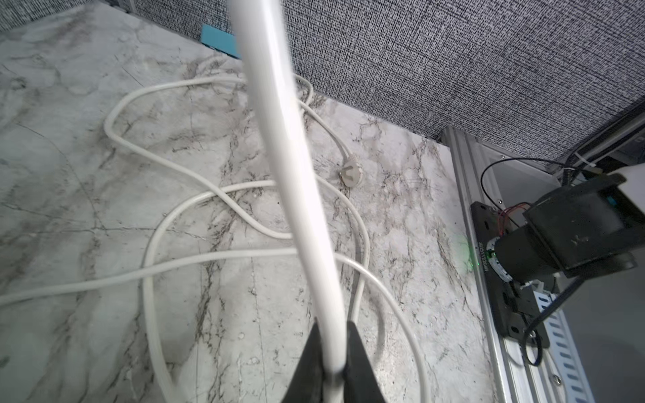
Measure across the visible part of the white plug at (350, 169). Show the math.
Real size ~ 3.6 cm
Opposite edges: (346, 161), (357, 184)
Apparent size = sqrt((357 - 346)**2 + (184 - 161)**2) = 25 px
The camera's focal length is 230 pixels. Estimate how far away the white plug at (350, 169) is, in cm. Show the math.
Depth = focal length * real size / apparent size = 230 * 3.6 / 25 = 33.1 cm
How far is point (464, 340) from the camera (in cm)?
26.1
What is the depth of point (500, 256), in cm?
31.0
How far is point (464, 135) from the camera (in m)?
0.517
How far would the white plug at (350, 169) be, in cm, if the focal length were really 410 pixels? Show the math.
Depth = focal length * real size / apparent size = 410 * 3.6 / 25 = 59.0 cm
